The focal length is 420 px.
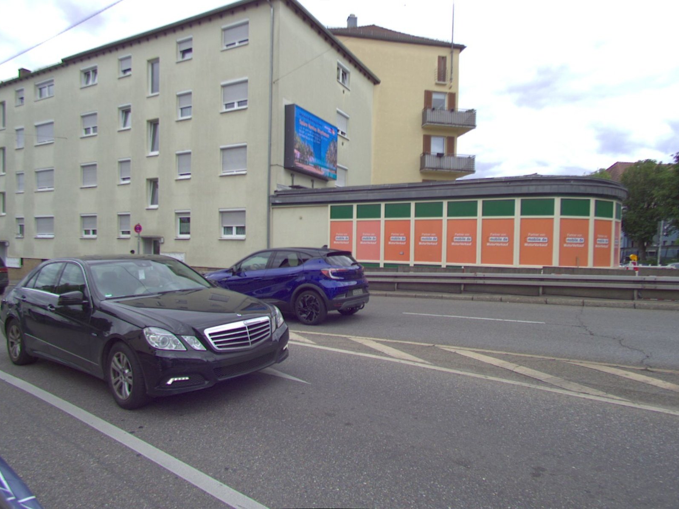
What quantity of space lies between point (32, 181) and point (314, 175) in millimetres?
19702

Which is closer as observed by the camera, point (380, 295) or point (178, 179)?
point (380, 295)

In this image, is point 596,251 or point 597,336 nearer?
point 597,336

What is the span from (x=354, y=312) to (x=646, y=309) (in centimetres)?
735

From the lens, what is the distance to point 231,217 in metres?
19.7

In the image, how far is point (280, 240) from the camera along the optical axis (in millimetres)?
18219

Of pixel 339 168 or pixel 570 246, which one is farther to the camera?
pixel 339 168

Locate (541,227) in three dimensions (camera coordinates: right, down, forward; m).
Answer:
(6.47, -0.84, 13.75)

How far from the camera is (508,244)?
14.3m

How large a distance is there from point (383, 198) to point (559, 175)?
19.0ft

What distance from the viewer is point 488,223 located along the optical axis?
1435 centimetres

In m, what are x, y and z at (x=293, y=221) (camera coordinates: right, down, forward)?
(-1.97, -1.38, 17.93)

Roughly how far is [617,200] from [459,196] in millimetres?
5070

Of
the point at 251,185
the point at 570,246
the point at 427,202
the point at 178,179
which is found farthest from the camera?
the point at 178,179

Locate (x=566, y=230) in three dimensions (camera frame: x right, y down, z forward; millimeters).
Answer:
(7197, -759, 13646)

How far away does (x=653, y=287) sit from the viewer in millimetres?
10506

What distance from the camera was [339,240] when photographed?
16.9 metres

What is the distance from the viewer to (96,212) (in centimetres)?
2398

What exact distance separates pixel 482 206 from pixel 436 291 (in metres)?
3.46

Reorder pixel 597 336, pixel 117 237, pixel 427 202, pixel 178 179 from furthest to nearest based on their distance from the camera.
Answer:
pixel 117 237, pixel 178 179, pixel 427 202, pixel 597 336

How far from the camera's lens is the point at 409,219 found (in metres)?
15.6

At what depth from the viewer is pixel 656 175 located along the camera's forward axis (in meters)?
42.1

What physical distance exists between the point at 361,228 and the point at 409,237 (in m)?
1.94
